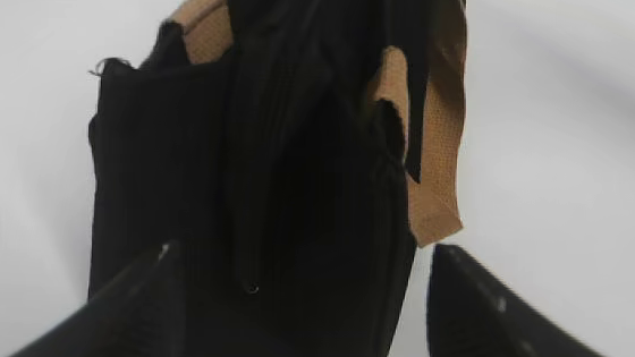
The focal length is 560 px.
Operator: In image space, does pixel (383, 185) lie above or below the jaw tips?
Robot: above
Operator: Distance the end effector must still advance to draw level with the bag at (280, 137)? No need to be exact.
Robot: 3 inches
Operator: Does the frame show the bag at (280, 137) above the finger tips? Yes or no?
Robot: yes
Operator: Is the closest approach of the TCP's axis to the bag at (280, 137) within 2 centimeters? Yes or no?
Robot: yes
